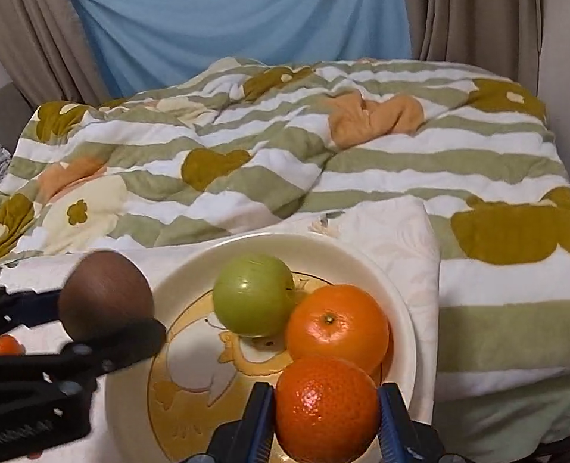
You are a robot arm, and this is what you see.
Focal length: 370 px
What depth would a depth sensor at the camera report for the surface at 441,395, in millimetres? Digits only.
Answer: 354
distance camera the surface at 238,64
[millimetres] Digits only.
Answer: 1204
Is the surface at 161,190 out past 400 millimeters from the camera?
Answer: yep
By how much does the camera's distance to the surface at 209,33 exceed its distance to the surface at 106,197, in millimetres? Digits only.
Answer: 550
